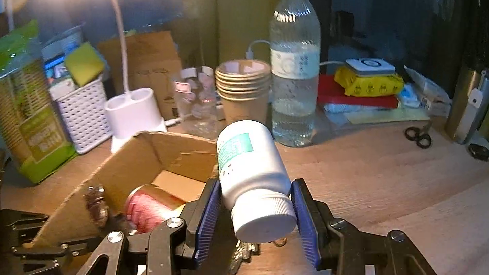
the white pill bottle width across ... 3.7 cm
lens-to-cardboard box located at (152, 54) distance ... 28.9 cm
